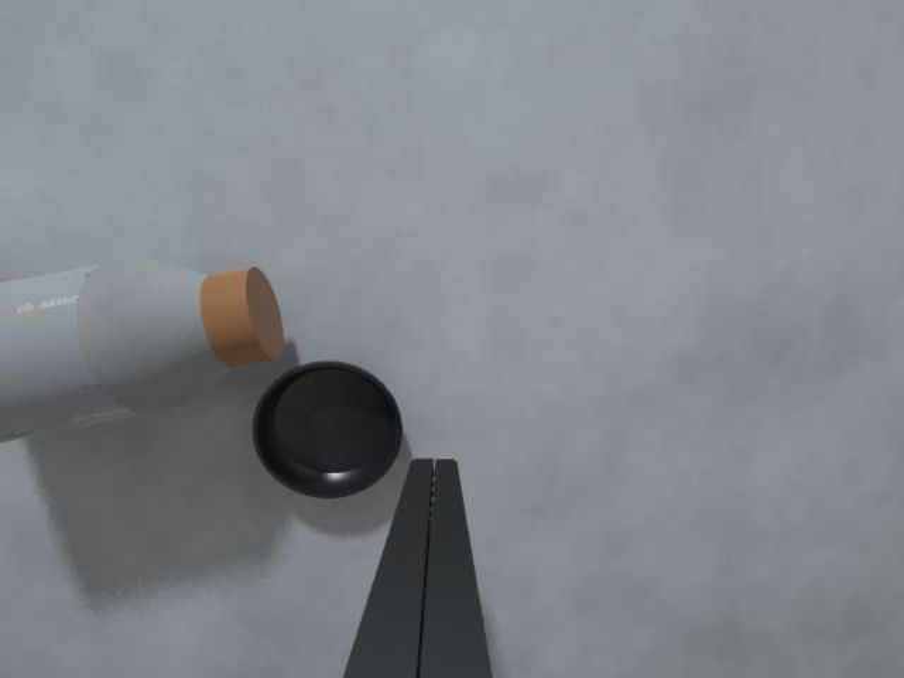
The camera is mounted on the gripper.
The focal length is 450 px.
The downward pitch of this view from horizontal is 76 deg.
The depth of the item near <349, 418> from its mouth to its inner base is 0.01 m.
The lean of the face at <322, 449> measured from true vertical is 90 deg.
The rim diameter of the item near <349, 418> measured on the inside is 0.05 m.
